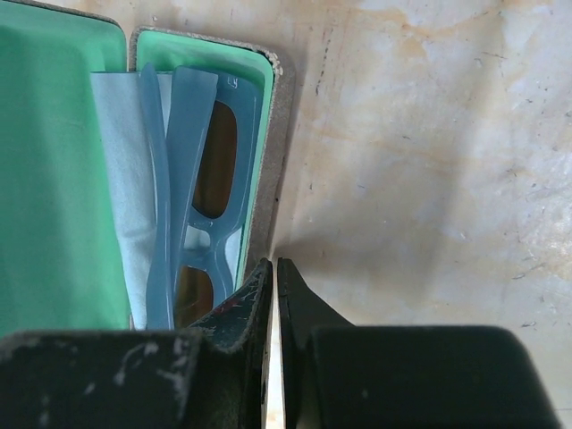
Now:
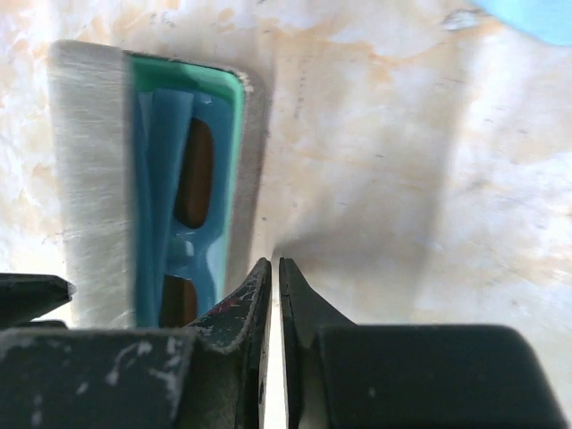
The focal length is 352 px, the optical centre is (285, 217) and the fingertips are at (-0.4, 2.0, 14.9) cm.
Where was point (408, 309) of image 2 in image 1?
[426, 300]
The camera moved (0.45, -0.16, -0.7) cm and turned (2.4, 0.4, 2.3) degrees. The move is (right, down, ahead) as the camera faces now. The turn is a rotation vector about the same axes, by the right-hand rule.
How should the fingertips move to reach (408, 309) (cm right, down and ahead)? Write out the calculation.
Match in image 1: (426, 300)
Lens distortion: small
With the camera's turn undone = (426, 300) rotated by (-2.4, -0.4, -2.3) degrees = (428, 310)
Parallax in x = 428 - 408 = 20 px
Pixels from centre = 428 - 285 = 143 px
Depth = (focal length × move right - pixels from centre × move ahead) / parallax = (352 × 0.45 - 143 × (-0.7)) / 20 = (158.4 - (-100.1)) / 20 = 258.5 / 20 = 12.9 cm
Right of the camera = (x - centre x) × depth / focal length = (408 - 285) × 12.9 / 352 = 4.5 cm
Down from the camera = (y - centre y) × depth / focal length = (309 - 217) × 12.9 / 352 = 3.4 cm
Offset = (right, down, depth) - fingertips = (4.5, 3.4, 12.9) - (-0.4, 2.0, 14.9) = (4.9, 1.4, -2.0) cm
Would the fingertips close on that exact spot? maybe
